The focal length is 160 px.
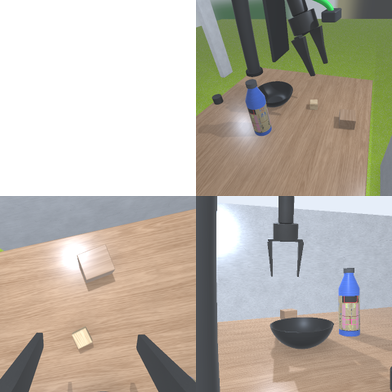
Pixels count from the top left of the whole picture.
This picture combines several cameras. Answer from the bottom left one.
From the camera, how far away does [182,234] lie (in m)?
0.332

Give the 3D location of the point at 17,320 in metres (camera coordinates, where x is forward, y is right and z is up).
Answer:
(0.292, -0.161, -0.052)

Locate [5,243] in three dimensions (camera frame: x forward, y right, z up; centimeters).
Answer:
(56.0, -35.3, 19.4)

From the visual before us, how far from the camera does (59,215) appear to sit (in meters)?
0.487

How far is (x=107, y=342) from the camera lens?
0.304m

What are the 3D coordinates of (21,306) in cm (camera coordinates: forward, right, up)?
(29.5, -15.3, -2.5)

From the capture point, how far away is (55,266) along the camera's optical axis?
0.307 meters

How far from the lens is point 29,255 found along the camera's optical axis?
304 millimetres

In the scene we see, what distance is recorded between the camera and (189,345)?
316 mm

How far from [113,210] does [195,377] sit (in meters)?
0.506

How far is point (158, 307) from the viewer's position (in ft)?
1.040

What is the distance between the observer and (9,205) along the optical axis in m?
0.387

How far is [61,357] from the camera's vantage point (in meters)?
0.294
